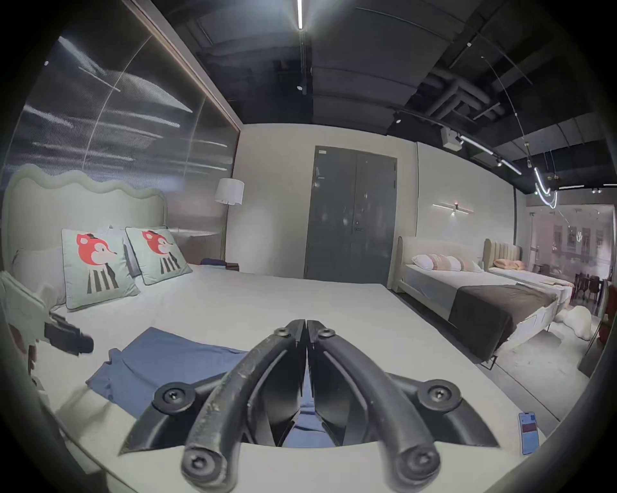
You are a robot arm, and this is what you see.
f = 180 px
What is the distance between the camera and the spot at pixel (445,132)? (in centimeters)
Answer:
Roughly 248.7 cm.
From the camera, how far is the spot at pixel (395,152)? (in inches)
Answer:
Roughly 107.2 in.
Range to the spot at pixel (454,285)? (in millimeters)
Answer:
Roughly 1415 mm.
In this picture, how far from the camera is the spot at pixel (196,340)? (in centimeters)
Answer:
Roughly 45.1 cm.
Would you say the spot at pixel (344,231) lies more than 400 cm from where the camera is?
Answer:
No.
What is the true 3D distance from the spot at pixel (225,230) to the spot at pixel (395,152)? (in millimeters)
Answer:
Roughly 3240 mm.
